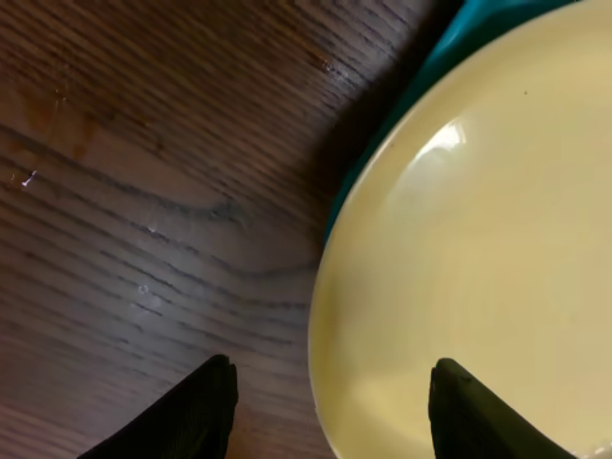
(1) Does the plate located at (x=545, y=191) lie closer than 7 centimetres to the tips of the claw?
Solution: no
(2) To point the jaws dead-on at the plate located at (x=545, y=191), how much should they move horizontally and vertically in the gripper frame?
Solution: 7.0 centimetres to the right, then 2.4 centimetres up
